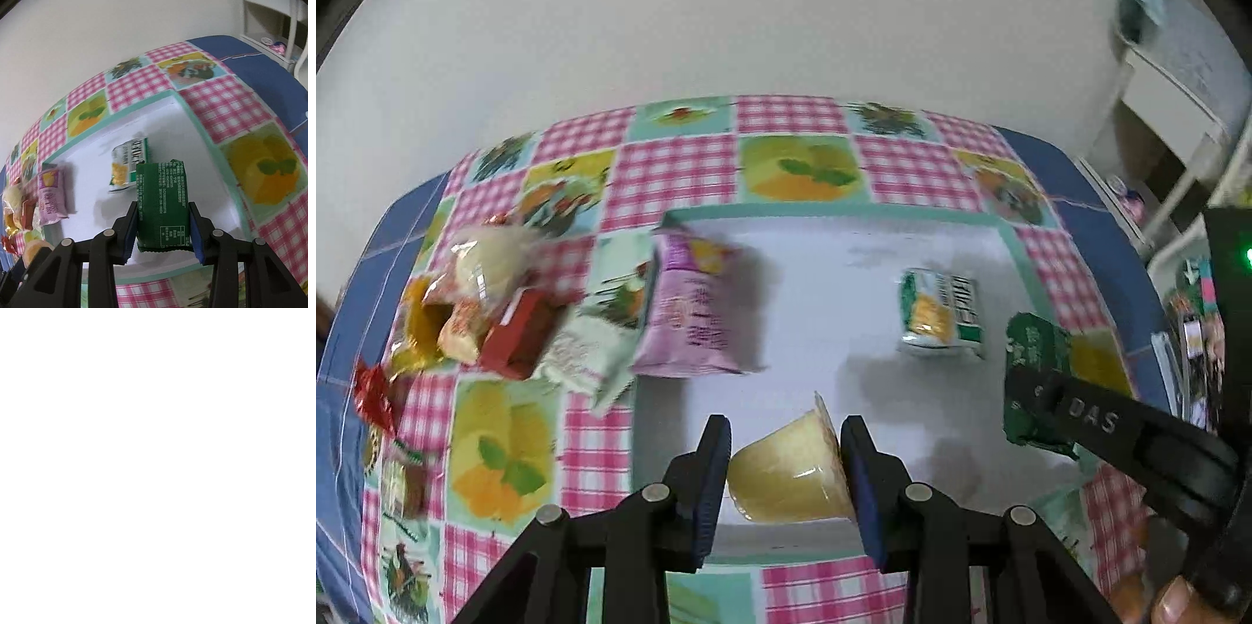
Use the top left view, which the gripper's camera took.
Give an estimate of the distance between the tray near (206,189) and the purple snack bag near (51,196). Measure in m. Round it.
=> Best guess: 0.23 metres.
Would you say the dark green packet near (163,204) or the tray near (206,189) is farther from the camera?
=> The tray is the farther one.
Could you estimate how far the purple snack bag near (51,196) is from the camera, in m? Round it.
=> Approximately 0.19 metres.
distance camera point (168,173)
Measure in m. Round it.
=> I'd say 0.11 metres.
